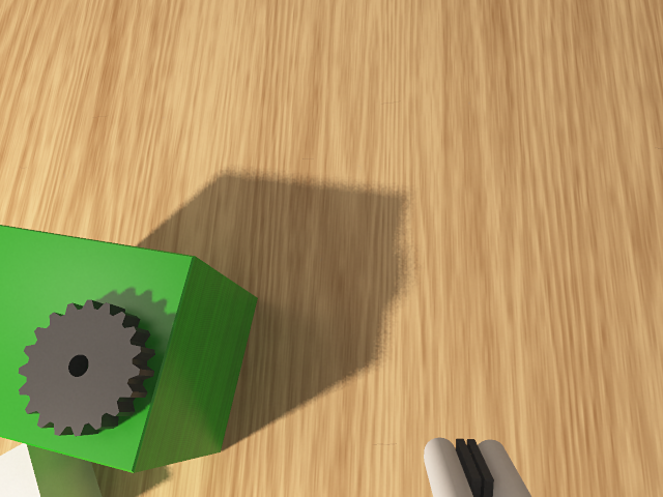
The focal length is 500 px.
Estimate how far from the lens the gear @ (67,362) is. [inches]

Approximately 8.0 in.

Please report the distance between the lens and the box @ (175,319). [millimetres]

I'd say 213 mm.

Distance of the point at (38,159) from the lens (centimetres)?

36.7 cm.

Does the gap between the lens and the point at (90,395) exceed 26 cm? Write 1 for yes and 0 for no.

0

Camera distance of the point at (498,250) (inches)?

Its depth is about 11.5 in.

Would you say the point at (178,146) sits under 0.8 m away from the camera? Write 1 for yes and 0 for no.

1

